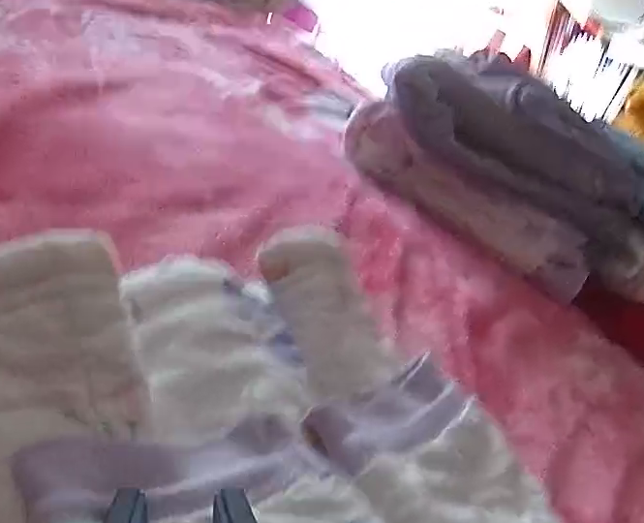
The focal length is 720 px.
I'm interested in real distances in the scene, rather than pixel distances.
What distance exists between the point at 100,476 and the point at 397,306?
0.808 ft

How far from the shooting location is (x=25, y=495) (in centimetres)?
14.8

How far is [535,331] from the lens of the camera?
493mm

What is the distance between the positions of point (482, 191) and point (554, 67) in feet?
4.498

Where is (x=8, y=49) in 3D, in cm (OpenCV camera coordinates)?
(-19.4, -14.1, 41.9)

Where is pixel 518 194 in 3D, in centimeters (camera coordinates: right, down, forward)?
(16.3, -5.7, 58.0)

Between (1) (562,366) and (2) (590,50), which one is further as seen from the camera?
(2) (590,50)

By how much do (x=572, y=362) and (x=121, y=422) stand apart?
39.1 cm

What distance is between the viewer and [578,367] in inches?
19.25

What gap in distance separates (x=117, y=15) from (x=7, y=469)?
1.824 ft

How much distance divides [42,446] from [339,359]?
0.412 ft

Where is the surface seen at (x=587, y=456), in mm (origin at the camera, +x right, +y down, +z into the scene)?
(156, 106, 387)

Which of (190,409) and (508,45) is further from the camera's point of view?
(508,45)

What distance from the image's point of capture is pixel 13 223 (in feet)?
0.845

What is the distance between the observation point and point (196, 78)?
22.25 inches

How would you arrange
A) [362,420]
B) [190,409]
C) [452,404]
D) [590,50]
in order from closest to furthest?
1. [190,409]
2. [362,420]
3. [452,404]
4. [590,50]

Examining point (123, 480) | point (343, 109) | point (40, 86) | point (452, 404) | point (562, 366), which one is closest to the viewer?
point (123, 480)

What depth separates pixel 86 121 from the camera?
1.211ft

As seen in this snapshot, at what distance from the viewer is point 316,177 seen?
1.588 ft

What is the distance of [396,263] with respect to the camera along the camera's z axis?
0.432 metres

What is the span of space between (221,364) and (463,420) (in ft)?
0.311

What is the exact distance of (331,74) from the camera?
891 millimetres

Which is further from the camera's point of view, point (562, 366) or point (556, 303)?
point (556, 303)
